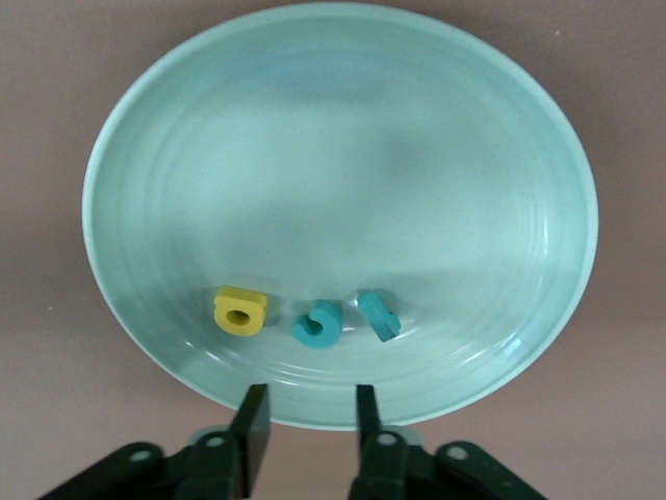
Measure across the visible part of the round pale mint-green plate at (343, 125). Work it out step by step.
Physical size ~ 18.6 cm
Edge pixels: (82, 217), (597, 217)
Size in the image = 597 - 82 = 515 px
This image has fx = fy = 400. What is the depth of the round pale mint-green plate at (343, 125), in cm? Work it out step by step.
Depth = focal length * physical size / size in the image = 400 * 18.6 / 515 = 14.4 cm
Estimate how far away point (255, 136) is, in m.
0.15
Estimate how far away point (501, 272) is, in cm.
17.9
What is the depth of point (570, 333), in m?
0.21
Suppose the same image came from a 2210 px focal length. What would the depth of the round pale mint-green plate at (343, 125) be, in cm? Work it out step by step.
Depth = focal length * physical size / size in the image = 2210 * 18.6 / 515 = 79.8 cm
